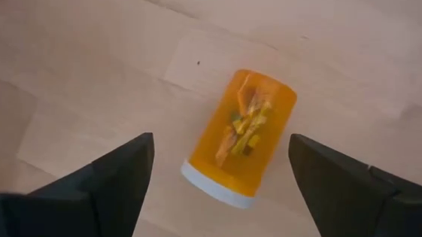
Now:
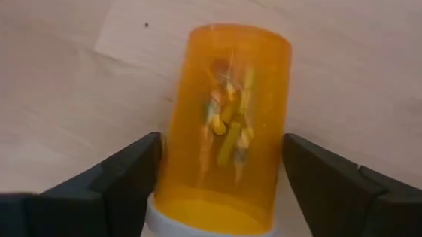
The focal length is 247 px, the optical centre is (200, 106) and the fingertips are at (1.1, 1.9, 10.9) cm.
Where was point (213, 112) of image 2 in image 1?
[238, 119]
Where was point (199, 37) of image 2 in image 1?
[239, 75]
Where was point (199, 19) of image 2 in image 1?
[235, 60]
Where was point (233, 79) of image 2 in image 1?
[254, 103]
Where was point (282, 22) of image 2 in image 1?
[292, 63]
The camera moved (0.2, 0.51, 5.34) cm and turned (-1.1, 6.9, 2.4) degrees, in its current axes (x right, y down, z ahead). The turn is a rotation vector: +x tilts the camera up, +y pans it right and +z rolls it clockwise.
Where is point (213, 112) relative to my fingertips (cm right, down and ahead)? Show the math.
In image 1: (238, 119)
Lens distortion: small
With the camera's turn undone = (238, 119) rotated by (1.1, -6.9, -2.4) degrees = (208, 113)
Parallax in x = 208 - 213 = -5 px, too small to triangulate
Depth by eye ~ 9.0 cm
Right of the camera = (x - centre x) * depth / focal length = (213 - 200) * 9.0 / 247 = 0.5 cm
Down from the camera = (y - centre y) * depth / focal length = (112 - 106) * 9.0 / 247 = 0.2 cm
From the fingertips = (right, down, depth) - fingertips = (0.5, 0.2, 9.0) - (1.1, 1.9, 10.9) = (-0.6, -1.7, -1.9) cm
Would the fingertips close on that exact spot? no
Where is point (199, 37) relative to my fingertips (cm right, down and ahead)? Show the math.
In image 1: (239, 75)
Lens distortion: small
With the camera's turn undone = (239, 75) rotated by (1.1, -6.9, -2.4) degrees = (208, 70)
Parallax in y = 70 - 37 = 33 px
Pixels from centre = 70 - 106 = -36 px
Depth = (focal length * move down - pixels from centre * move ahead) / parallax = (247 * 0.51 - (-36) * 5.34) / 33 = (125.97 - (-192.24)) / 33 = 318.21 / 33 = 9.6 cm
Right of the camera = (x - centre x) * depth / focal length = (199 - 200) * 9.6 / 247 = 0.0 cm
Down from the camera = (y - centre y) * depth / focal length = (37 - 106) * 9.6 / 247 = -2.7 cm
From the fingertips = (right, down, depth) - fingertips = (0.0, -2.7, 9.6) - (1.1, 1.9, 10.9) = (-1.1, -4.6, -1.3) cm
Would the fingertips close on that exact spot? no
